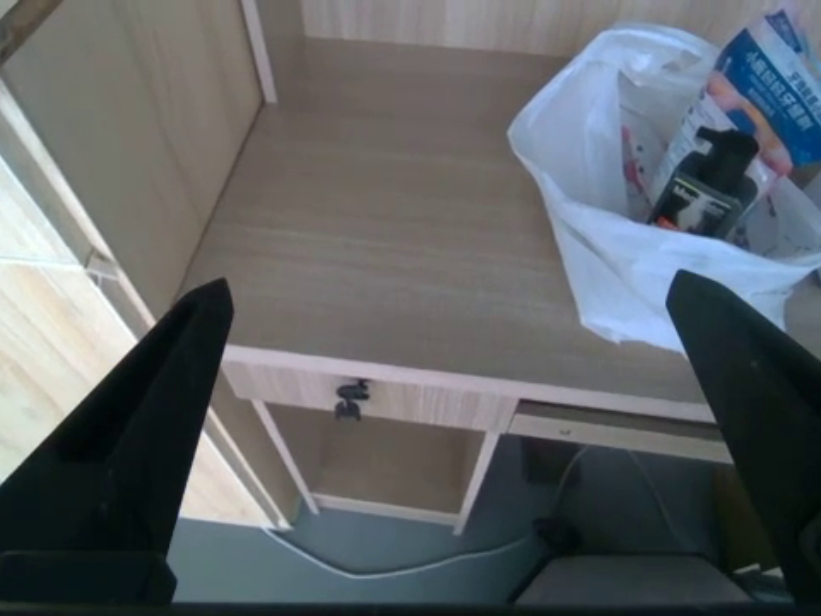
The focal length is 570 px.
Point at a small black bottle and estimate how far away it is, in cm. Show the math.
Location: (708, 194)
Edges: (678, 167), (748, 207)
Apparent size = √((748 − 678)² + (207 − 167)²) = 81 px
Actual size ≈ 6.1 cm
Depth = focal length × actual size / apparent size = 570 × 6.1 / 81 = 42.9 cm
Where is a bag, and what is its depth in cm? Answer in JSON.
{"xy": [631, 77], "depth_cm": 57.0}
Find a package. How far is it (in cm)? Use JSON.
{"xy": [773, 94], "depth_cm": 45.3}
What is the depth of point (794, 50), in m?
0.446
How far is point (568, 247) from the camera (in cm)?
48.3
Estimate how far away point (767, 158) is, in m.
0.451
